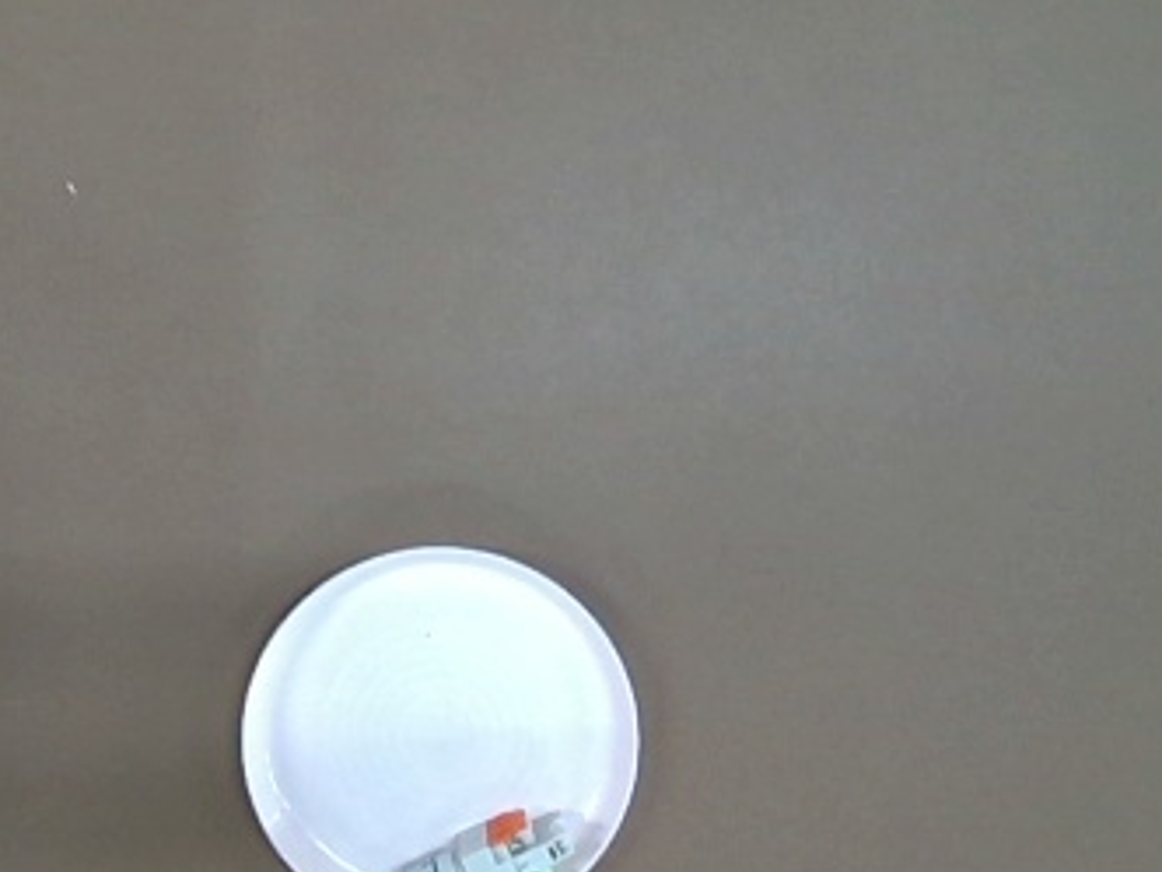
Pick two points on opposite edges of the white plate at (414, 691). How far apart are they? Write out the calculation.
Physical size ≈ 18.6 cm
Opposite edges: (243, 742), (638, 742)
Apparent size = 638 - 243 = 395 px
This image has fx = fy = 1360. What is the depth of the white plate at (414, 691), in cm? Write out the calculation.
Depth = focal length * physical size / apparent size = 1360 * 18.6 / 395 = 64.0 cm
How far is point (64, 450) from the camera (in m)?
0.636
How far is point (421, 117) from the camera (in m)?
0.613
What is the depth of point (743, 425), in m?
0.626
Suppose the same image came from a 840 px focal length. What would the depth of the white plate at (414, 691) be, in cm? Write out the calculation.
Depth = focal length * physical size / apparent size = 840 * 18.6 / 395 = 39.6 cm
